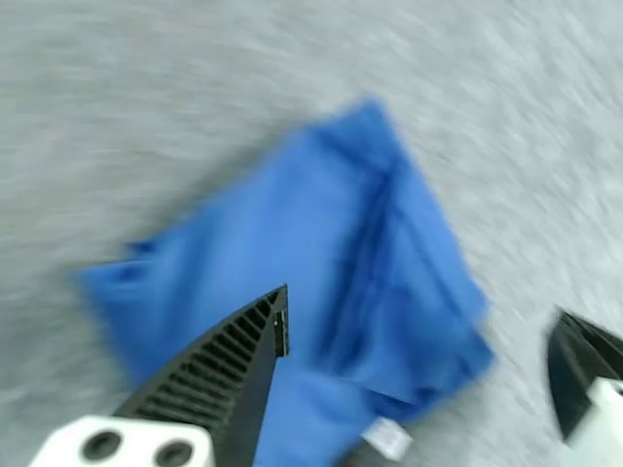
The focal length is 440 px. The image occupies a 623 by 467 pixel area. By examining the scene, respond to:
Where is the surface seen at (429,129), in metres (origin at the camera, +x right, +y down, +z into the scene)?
(0.069, -0.061, 0.257)

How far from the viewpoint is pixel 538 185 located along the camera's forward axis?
0.262 m

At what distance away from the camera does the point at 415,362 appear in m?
0.215

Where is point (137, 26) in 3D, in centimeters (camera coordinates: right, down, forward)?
(-9.6, -11.4, 24.4)

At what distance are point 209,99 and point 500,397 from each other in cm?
23.2

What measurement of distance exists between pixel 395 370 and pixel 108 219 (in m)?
0.166

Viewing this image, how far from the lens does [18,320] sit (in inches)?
8.73

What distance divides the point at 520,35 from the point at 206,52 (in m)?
0.188

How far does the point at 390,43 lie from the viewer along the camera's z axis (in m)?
0.259

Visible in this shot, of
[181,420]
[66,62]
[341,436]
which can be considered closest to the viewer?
[181,420]

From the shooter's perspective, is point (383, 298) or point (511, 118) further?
point (511, 118)

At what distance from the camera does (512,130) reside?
0.263 m

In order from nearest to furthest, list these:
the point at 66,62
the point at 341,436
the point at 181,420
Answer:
the point at 181,420 < the point at 341,436 < the point at 66,62

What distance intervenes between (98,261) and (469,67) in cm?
23.7

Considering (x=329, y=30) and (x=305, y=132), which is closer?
(x=305, y=132)

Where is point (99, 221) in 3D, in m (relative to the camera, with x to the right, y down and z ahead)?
(-0.111, -0.007, 0.231)

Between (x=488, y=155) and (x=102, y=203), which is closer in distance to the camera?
(x=102, y=203)

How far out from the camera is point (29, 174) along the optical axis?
0.230 metres

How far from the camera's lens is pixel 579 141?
0.880 ft

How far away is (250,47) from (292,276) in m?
0.135

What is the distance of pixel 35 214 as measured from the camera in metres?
0.228

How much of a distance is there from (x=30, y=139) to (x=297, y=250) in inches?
6.04

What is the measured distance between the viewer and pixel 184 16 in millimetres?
247
